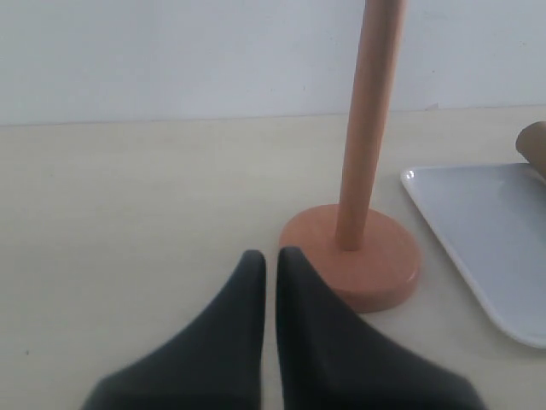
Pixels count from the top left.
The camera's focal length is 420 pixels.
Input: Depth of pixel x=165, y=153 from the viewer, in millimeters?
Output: 581
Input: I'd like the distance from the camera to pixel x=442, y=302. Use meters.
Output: 0.356
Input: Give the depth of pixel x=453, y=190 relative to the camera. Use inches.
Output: 19.6
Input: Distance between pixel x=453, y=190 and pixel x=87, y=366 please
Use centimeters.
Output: 41.6
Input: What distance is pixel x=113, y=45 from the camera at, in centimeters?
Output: 59.6
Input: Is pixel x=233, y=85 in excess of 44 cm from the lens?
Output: yes
